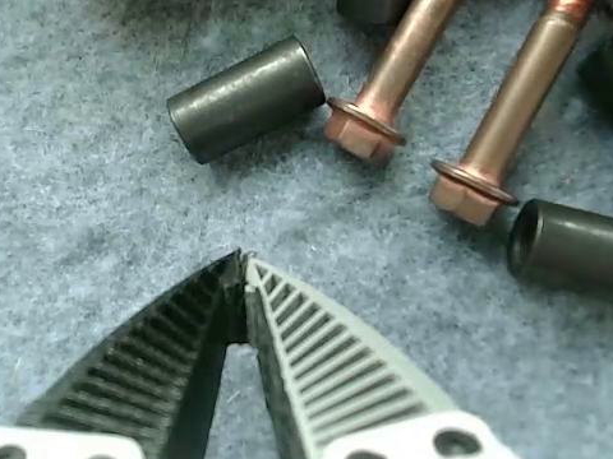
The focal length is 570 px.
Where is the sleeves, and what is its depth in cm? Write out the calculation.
Location: (244, 114)
Edge pixels: (179, 136), (314, 67)
Size in the image = √((314 − 179)² + (136 − 67)²) = 152 px
Actual size ≈ 3.4 cm
Distance = focal length × actual size / size in the image = 570 × 3.4 / 152 = 12.8 cm
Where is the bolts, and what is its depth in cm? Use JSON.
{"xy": [424, 10], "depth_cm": 12.7}
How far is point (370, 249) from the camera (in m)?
0.137
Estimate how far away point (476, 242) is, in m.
0.135
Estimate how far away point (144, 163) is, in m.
0.147
